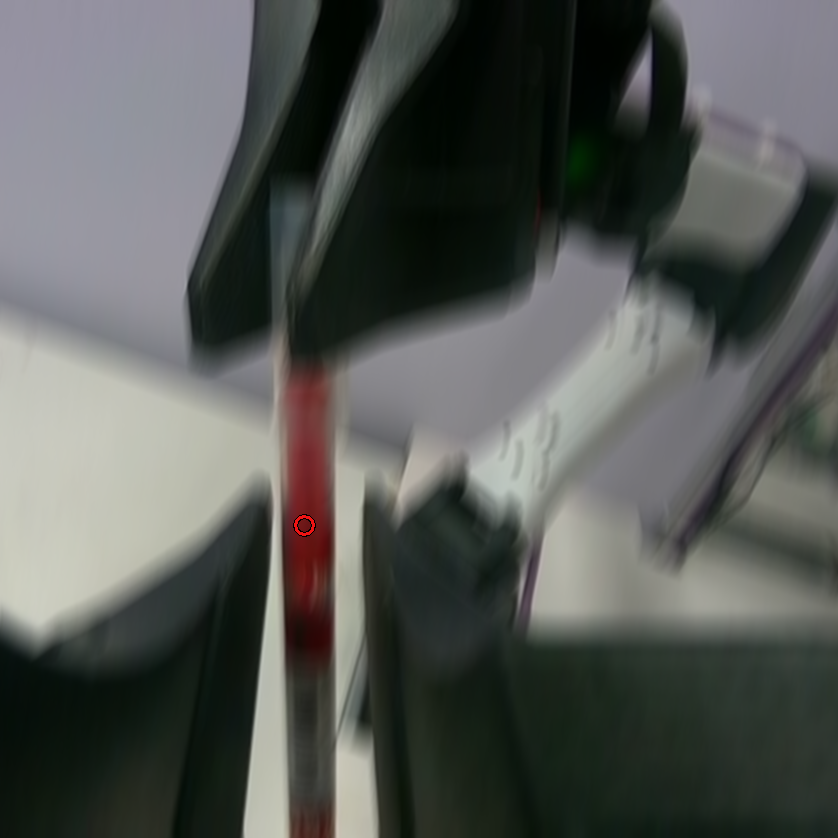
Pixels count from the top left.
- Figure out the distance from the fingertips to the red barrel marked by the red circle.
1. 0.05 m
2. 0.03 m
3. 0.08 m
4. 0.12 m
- 2
